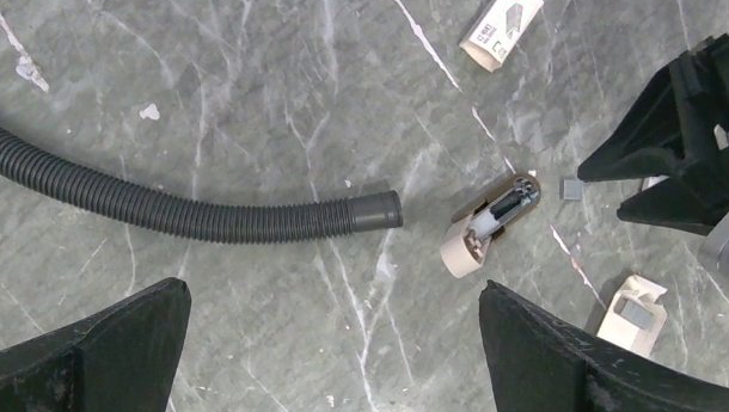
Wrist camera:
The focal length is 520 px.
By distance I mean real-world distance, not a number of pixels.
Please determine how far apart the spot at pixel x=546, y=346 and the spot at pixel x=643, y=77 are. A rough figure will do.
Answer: about 351 mm
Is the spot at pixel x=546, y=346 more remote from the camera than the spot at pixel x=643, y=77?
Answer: no
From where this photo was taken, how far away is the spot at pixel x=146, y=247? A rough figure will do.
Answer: about 329 mm
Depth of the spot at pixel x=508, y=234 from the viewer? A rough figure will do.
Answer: about 360 mm
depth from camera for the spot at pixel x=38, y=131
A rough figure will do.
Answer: about 324 mm
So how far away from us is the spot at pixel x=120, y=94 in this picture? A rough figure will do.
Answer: about 332 mm
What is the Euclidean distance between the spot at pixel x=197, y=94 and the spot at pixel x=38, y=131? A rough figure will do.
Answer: about 103 mm
